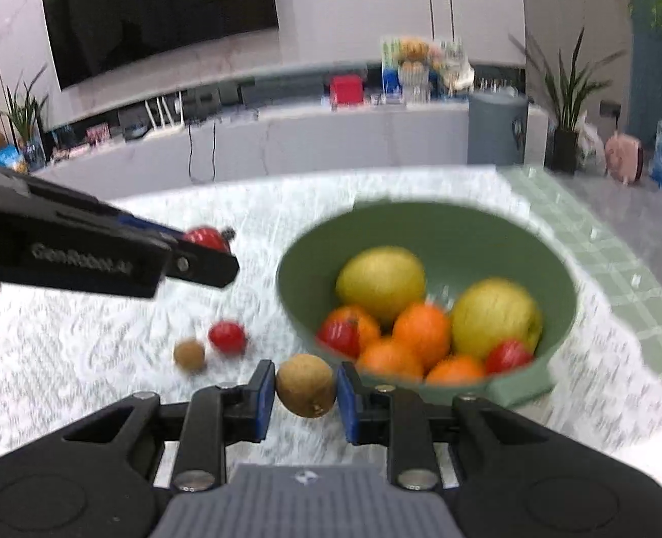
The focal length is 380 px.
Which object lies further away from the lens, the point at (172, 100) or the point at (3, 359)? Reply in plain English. The point at (172, 100), it's more distant.
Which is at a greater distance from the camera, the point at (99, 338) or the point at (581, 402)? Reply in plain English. the point at (99, 338)
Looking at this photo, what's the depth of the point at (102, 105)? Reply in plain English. Roughly 167 centimeters from the viewpoint.
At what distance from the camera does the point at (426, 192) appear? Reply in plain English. Estimated at 52 centimeters.
